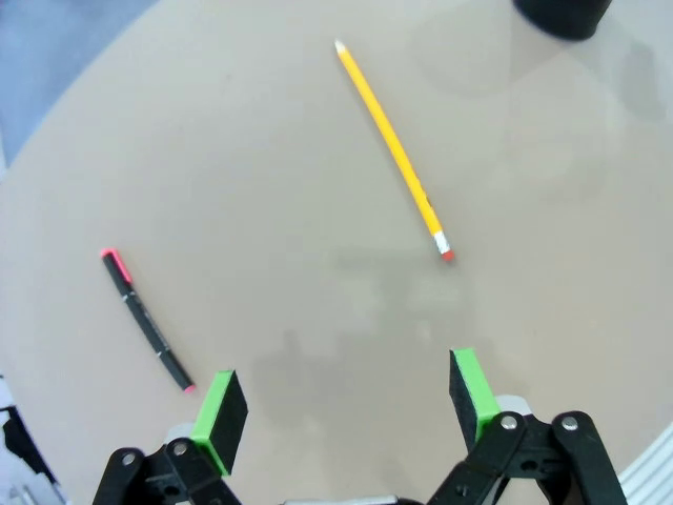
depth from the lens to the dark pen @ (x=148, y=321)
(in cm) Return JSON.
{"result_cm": 27}
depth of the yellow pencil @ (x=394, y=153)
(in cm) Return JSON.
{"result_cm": 25}
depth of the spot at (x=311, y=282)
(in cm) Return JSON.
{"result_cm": 26}
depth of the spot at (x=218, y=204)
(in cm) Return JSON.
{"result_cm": 27}
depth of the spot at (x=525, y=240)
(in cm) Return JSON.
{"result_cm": 23}
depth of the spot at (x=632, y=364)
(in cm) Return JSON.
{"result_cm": 21}
